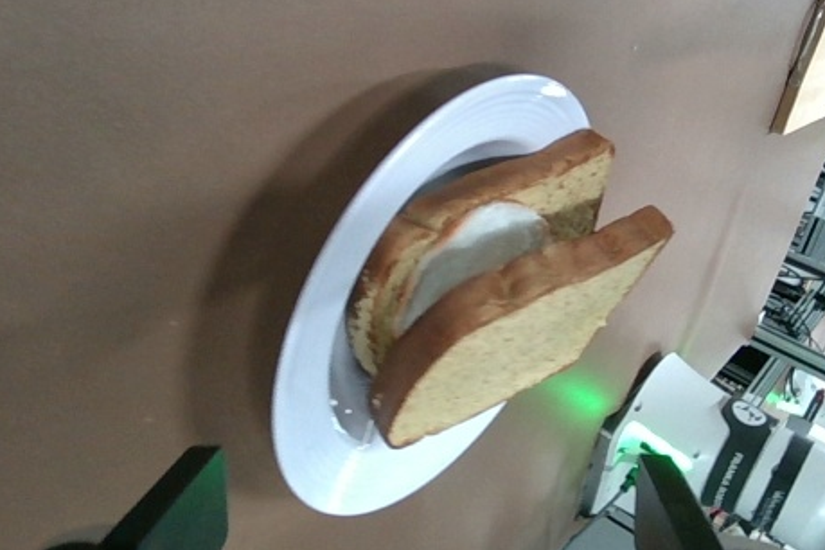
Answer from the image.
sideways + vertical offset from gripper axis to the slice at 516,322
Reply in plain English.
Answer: 1.0 in to the right and 0.6 in up, then it's aligned.
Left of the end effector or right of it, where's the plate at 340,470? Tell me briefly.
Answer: Left.
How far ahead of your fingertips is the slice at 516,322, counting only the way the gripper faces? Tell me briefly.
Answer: I'd say 4.4 in.
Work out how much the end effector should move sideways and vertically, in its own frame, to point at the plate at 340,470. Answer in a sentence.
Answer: The gripper should go 1.9 in to the left and 2.2 in down.
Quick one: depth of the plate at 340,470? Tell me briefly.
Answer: About 11.9 in.
